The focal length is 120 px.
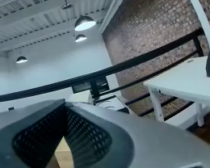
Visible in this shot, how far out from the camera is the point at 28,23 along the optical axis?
313.4 cm

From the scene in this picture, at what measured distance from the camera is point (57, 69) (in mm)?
5029

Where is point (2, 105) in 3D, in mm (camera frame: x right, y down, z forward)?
(-4040, 1243, 4116)

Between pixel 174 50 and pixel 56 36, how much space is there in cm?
442.9

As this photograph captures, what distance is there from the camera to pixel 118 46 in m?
4.76

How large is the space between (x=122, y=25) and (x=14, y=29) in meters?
3.74

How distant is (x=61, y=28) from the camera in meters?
4.13

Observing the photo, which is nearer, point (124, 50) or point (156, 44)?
point (156, 44)

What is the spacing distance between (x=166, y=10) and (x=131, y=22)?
4.265 feet

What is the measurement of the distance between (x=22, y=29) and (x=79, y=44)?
2.55m

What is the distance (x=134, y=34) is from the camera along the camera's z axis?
3.26m

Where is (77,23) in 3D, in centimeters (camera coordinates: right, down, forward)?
(-56.2, -130.6, 237.0)

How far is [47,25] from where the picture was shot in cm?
383.5

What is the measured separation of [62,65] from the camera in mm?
5061

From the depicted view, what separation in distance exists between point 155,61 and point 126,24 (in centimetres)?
137.3

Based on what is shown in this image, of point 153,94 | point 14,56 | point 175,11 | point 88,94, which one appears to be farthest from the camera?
point 14,56

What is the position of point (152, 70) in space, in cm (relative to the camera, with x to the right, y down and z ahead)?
(120.6, -28.8, 322.9)

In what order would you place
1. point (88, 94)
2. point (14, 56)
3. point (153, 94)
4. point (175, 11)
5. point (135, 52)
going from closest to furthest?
point (88, 94), point (153, 94), point (175, 11), point (135, 52), point (14, 56)

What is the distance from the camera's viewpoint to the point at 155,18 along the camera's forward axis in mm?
2248

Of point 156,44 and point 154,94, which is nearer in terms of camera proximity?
point 154,94

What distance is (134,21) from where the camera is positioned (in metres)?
2.93

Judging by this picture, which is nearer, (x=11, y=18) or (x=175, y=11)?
(x=175, y=11)

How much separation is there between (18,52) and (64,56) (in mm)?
2215
